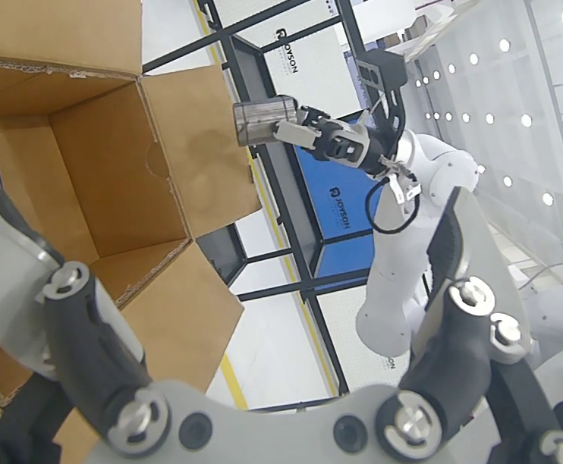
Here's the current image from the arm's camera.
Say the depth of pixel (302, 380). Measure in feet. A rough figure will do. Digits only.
10
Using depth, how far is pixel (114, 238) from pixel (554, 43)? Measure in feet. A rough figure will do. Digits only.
18
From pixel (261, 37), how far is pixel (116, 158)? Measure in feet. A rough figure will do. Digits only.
10
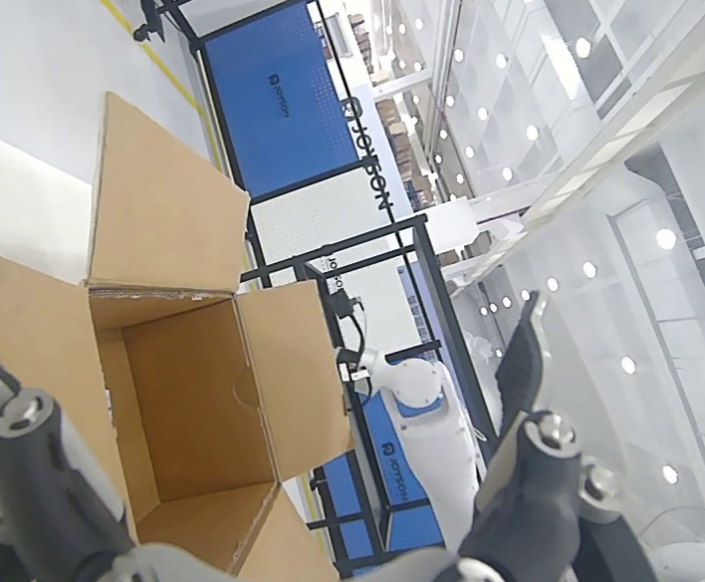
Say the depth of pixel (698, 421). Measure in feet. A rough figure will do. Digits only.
17
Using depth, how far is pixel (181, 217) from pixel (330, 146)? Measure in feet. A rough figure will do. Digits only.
11
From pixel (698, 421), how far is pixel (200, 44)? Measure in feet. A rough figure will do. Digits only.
20
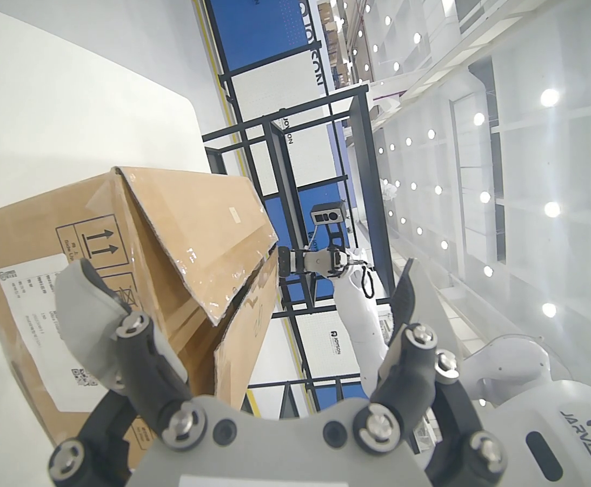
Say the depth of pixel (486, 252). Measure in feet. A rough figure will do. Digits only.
16
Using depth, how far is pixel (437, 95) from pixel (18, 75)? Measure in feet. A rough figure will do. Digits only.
19
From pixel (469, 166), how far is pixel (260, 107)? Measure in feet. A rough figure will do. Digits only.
13
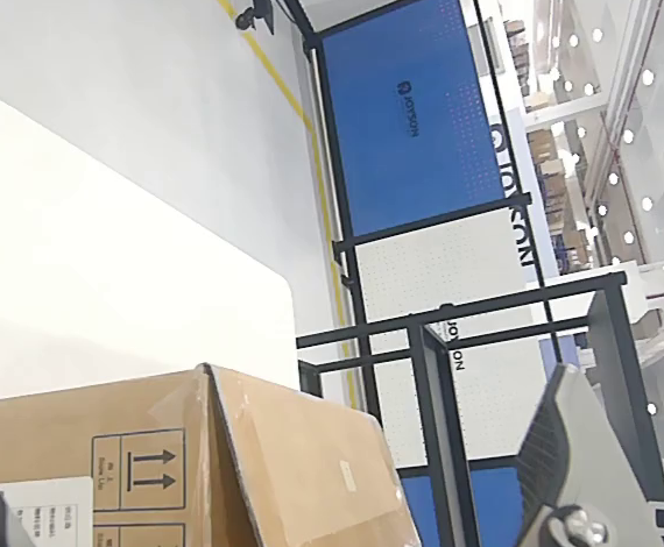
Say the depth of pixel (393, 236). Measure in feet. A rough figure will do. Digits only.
12
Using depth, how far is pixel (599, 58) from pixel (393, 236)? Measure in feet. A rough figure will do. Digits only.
10
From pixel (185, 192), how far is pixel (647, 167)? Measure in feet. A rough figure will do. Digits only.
16
